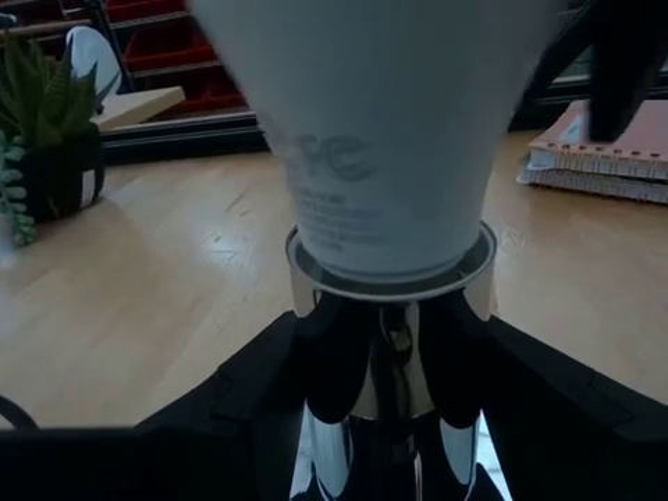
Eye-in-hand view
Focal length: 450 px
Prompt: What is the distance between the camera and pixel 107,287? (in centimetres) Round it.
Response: ~25 cm

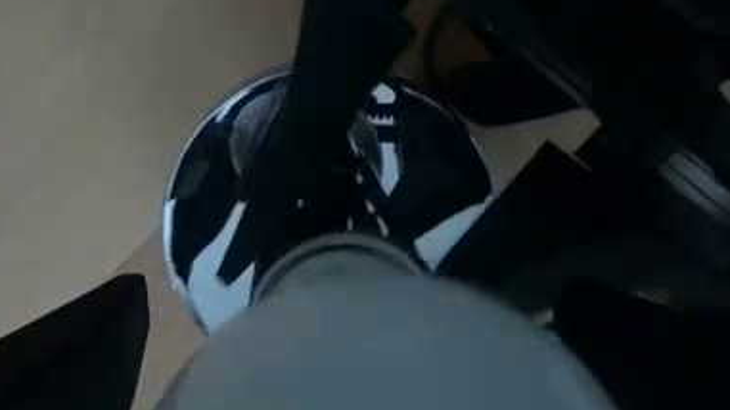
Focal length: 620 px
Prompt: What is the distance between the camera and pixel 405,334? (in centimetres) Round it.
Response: ~6 cm

